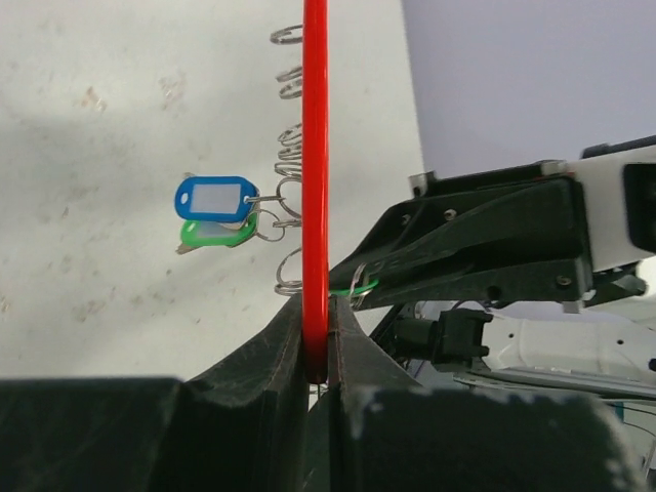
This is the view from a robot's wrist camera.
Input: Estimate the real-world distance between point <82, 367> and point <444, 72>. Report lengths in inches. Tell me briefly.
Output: Straight-line distance, point <82, 367> to point <444, 72>: 29 in.
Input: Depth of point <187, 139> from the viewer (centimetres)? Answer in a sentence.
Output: The estimated depth of point <187, 139> from the camera is 35 cm.
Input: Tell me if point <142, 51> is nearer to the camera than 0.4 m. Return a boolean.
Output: True
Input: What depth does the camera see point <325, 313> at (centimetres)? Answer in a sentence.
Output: Relative to the camera, point <325, 313> sits at a depth of 11 cm.
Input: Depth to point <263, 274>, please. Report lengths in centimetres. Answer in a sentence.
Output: The range from the camera to point <263, 274> is 43 cm.
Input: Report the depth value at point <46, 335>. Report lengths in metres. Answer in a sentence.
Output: The camera is separated from point <46, 335> by 0.26 m.
